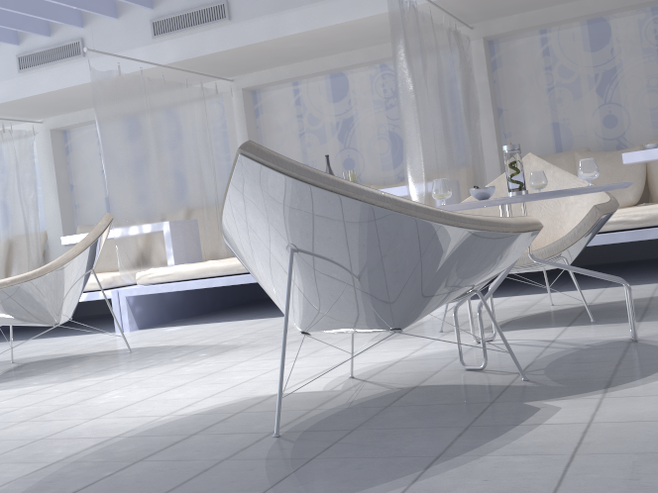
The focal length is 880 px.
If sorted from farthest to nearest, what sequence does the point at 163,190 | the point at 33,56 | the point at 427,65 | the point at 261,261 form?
the point at 33,56, the point at 163,190, the point at 427,65, the point at 261,261

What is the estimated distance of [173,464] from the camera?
2080 millimetres

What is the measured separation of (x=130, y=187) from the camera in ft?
20.7

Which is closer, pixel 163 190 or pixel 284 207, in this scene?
pixel 284 207

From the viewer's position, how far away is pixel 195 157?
7.17m

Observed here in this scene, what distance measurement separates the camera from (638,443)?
1.76 metres

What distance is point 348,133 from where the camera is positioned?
766cm

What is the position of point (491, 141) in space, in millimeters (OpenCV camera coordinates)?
(1286, -839, 6970)

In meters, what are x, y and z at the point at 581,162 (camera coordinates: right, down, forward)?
(0.82, -0.27, 2.84)

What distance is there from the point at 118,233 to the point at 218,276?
80 cm

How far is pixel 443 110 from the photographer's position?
580cm

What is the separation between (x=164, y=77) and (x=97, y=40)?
634 millimetres

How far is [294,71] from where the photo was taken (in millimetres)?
7605

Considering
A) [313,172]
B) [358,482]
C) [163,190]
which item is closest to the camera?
[358,482]

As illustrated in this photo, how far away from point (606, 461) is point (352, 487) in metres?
0.48

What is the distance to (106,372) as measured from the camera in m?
3.97

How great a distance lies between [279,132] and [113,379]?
4530mm

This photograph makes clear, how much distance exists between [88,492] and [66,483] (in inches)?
5.2

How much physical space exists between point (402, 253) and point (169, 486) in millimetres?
802

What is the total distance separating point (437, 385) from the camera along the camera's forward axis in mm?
2643

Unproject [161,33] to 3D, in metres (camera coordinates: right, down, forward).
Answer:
(-1.34, -1.70, 6.93)

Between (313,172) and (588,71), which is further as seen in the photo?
(588,71)
